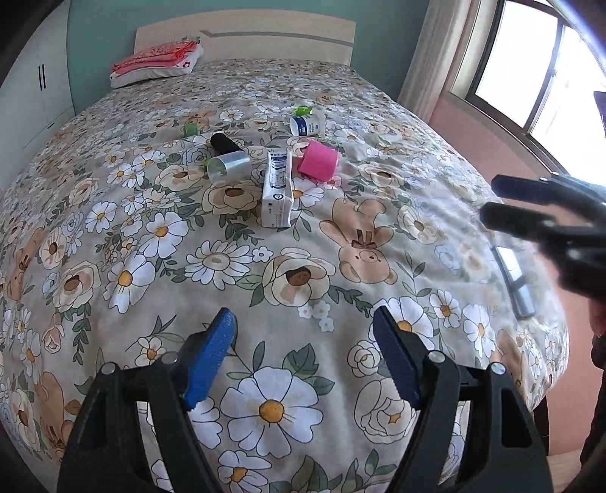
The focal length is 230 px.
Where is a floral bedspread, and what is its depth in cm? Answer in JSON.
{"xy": [123, 252], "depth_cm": 22.8}
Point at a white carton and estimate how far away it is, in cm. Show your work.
Location: (276, 204)
Endpoints: (263, 189), (292, 190)
Size in pixels = √((292 - 263)² + (190 - 189)²) = 29 px
True size ≈ 3.5 cm
Depth = focal length × true size / size in pixels = 230 × 3.5 / 29 = 27.8 cm
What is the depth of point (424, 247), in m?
0.300
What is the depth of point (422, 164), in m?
0.480
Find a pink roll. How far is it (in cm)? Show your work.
Location: (320, 160)
Endpoints: (303, 154), (335, 168)
Size in pixels = √((335 - 303)² + (168 - 154)²) = 35 px
True size ≈ 5.5 cm
Depth = focal length × true size / size in pixels = 230 × 5.5 / 35 = 36.1 cm
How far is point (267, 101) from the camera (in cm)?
62.3
